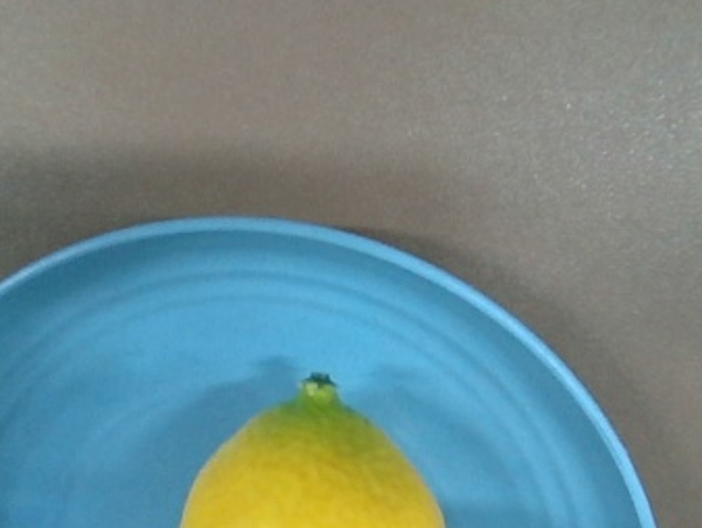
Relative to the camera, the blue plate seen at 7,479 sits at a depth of 7.6 inches.
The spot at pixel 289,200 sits 7.7 inches from the camera.
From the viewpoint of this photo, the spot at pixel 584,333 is 7.7 inches away.
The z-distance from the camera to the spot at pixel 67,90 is 7.7 inches.
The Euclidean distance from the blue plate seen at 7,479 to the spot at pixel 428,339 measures 4.3 inches.
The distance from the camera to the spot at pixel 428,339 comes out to 7.2 inches.
